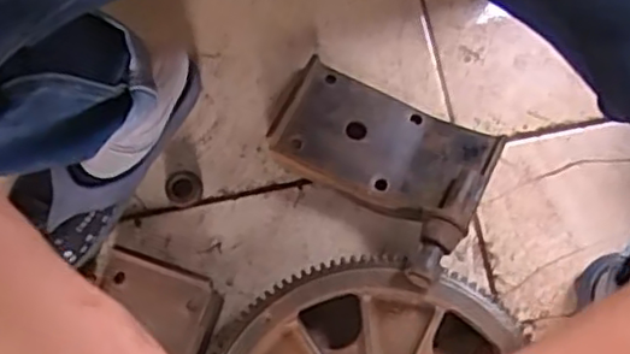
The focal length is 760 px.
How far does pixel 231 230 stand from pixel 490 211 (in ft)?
0.807

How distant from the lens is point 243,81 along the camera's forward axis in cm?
75.0

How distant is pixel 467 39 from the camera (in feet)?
2.468

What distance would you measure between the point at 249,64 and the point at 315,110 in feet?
0.273

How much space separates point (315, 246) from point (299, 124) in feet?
0.380

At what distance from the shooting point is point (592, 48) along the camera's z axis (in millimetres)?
366

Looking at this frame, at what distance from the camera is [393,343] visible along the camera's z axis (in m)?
0.663

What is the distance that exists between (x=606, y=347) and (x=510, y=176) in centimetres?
54.2

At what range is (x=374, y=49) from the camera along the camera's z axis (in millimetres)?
753

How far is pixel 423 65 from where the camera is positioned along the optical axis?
0.751 meters

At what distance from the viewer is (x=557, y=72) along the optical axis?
2.434 ft

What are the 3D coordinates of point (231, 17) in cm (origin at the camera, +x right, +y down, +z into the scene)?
(-8.2, -15.7, 75.5)

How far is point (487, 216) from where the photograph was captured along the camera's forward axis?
720 millimetres

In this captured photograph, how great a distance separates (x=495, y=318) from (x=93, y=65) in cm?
38.8

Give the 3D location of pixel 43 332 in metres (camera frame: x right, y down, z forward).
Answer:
(-0.071, 0.041, 0.198)

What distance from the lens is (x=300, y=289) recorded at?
26.30 inches

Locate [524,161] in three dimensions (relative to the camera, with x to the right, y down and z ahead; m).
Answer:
(0.199, -0.014, 0.727)

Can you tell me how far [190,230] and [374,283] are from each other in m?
0.186
